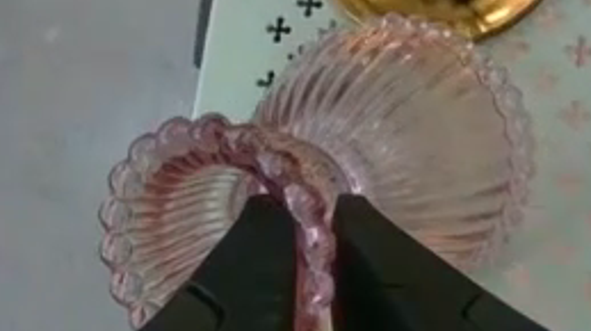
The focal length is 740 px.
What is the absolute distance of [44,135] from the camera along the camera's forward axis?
1458 millimetres

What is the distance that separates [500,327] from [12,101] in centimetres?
155.3

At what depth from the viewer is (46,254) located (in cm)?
144.6

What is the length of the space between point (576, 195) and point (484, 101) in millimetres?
53

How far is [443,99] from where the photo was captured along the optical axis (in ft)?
0.46

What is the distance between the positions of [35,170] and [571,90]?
1.41 meters

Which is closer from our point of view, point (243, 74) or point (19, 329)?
point (243, 74)

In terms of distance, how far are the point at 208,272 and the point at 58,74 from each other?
4.808ft

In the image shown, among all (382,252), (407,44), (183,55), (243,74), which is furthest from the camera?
(183,55)

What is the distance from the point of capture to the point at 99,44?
142.4 centimetres

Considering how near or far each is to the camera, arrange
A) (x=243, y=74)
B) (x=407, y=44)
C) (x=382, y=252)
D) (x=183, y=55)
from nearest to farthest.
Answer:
(x=382, y=252) → (x=407, y=44) → (x=243, y=74) → (x=183, y=55)

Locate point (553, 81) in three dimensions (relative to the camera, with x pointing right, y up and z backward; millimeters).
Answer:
(62, 21, -182)

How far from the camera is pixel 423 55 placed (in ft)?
0.46

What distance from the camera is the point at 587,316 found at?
0.581 ft

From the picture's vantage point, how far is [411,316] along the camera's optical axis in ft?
0.23

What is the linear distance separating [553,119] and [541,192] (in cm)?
1.8

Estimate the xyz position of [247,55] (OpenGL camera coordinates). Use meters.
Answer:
(-0.014, 0.031, -0.207)

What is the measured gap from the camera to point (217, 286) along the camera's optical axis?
76 mm

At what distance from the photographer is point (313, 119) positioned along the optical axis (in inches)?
5.25

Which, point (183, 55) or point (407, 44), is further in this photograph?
point (183, 55)

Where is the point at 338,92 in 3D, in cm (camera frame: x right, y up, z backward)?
(0.8, 1.4, -13.6)
